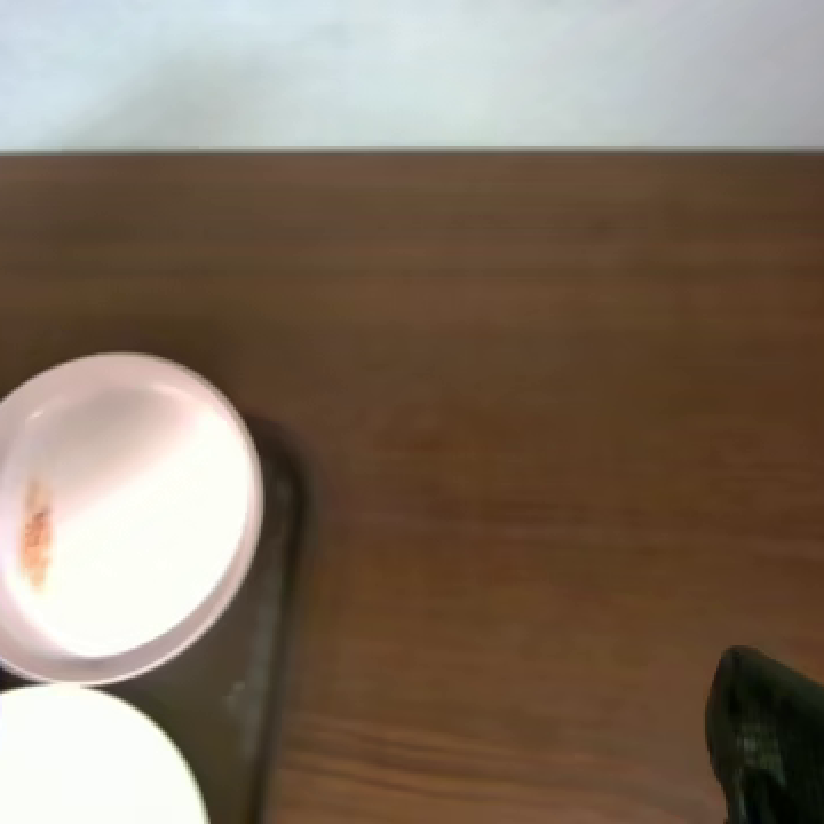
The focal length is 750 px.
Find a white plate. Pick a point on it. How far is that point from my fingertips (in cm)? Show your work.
Where the fingertips would meet: pixel (346, 681), depth ≈ 9.5 cm
White plate: pixel (108, 458), depth ≈ 45.1 cm
Forward = object depth - fingertip depth = 45.1 - 9.5 = 35.6 cm
Right of the fingertips ≈ -14.5 cm
Down from the fingertips ≈ -0.5 cm
Straight-line distance = sqrt(forward^2 + right^2 + down^2) = sqrt(35.6^2 + (-14.5)^2 + (-0.5)^2) = 38.4 cm
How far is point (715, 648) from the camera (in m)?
0.378
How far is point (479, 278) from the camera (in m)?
0.494
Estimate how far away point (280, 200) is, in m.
0.542
